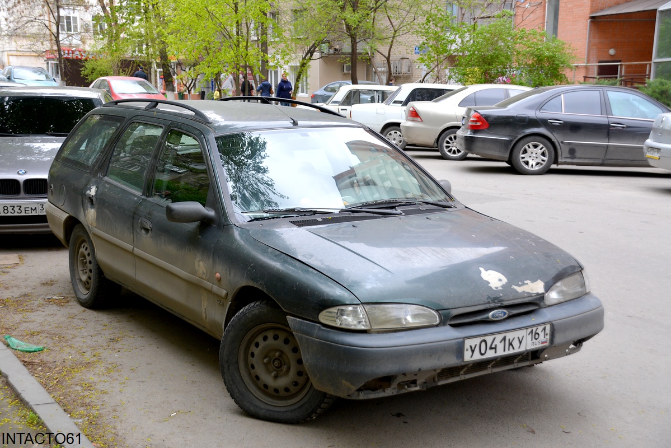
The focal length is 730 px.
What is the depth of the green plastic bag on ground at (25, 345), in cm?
484.8
